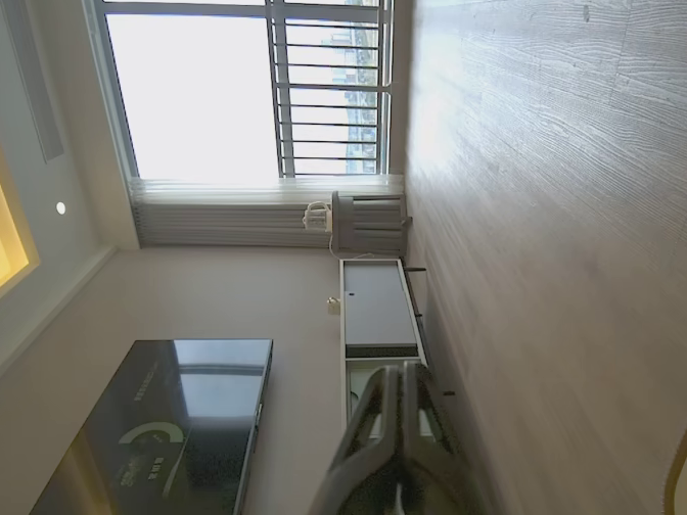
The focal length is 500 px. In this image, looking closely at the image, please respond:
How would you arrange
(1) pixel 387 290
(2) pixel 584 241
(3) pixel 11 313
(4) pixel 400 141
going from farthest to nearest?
(4) pixel 400 141
(3) pixel 11 313
(1) pixel 387 290
(2) pixel 584 241

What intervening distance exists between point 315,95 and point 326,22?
19.87 inches

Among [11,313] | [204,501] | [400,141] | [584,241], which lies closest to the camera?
[584,241]

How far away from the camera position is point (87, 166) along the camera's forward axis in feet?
13.249

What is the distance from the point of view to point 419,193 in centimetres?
315.5

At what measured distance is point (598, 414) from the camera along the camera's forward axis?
3.051 feet

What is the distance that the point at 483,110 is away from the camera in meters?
1.725

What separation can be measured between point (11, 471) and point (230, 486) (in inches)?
39.29

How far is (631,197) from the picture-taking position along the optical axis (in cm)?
82.0

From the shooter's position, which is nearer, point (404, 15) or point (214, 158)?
point (404, 15)

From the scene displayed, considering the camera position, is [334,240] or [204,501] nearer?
[204,501]

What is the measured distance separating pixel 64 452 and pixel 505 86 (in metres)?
2.276

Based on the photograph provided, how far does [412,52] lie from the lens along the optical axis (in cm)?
338.4

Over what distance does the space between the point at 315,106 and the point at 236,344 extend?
2.049 m

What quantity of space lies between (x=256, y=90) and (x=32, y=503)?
309.8 centimetres

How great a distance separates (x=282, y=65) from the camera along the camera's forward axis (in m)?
3.926

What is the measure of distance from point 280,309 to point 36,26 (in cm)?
265.0

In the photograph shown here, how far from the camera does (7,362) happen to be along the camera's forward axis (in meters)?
2.920

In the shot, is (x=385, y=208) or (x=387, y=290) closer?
(x=387, y=290)

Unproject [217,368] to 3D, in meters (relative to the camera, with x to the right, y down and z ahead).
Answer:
(-0.622, 0.557, 2.548)

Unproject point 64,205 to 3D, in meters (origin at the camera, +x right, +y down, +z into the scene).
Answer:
(-1.994, -0.361, 3.872)

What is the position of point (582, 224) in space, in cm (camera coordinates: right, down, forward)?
(49.2, -6.9, 100.1)

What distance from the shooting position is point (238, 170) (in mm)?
4258
